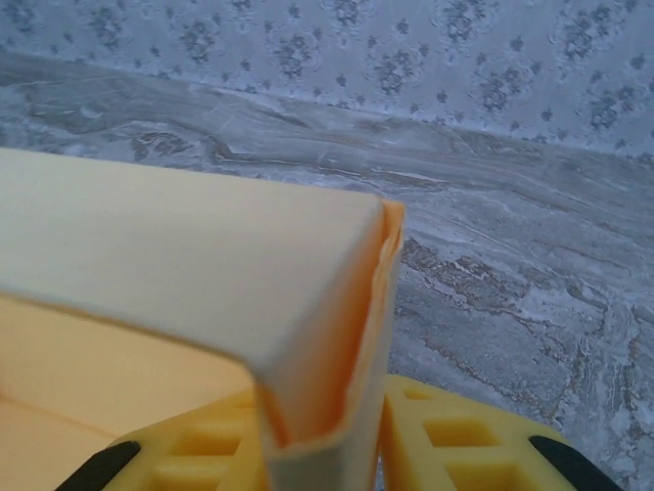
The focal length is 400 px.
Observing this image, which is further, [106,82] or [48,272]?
[106,82]

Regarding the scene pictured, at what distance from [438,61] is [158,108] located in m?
0.298

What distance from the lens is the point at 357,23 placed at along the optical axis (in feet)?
1.363

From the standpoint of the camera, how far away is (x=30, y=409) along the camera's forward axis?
0.459ft

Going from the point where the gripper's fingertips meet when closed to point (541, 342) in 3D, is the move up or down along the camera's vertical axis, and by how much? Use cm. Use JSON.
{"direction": "down", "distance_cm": 2.2}

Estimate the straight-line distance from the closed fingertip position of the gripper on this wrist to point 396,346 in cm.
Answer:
13.9

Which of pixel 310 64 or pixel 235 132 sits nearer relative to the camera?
pixel 235 132

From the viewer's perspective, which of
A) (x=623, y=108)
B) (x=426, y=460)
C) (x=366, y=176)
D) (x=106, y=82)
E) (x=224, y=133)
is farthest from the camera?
(x=106, y=82)

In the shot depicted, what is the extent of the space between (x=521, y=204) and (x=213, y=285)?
0.332 m

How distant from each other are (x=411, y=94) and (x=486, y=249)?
0.239m

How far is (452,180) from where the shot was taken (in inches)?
13.92

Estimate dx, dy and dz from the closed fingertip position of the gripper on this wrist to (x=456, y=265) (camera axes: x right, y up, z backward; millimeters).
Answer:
(87, 22, -183)

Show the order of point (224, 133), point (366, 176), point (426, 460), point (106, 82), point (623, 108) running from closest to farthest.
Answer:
point (426, 460), point (366, 176), point (224, 133), point (623, 108), point (106, 82)

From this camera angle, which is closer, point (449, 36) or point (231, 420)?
point (231, 420)

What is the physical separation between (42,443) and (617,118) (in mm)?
540

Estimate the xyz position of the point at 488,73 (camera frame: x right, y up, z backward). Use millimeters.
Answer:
(171, 184, -421)

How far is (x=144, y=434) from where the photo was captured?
6.7 centimetres

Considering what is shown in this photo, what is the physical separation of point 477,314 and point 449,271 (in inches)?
1.46

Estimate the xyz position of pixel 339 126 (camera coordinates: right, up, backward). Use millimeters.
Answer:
(12, 122, -409)

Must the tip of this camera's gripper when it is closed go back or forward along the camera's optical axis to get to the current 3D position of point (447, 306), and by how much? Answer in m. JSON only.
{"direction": "forward", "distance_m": 0.156}

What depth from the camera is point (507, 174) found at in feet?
1.207

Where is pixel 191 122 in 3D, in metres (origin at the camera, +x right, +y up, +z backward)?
(-0.135, 0.122, -0.392)

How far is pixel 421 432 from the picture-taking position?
0.066 meters

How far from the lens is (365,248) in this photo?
0.252 feet

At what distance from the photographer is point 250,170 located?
0.340 m

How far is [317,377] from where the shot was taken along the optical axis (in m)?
0.060

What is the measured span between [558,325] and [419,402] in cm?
21.0
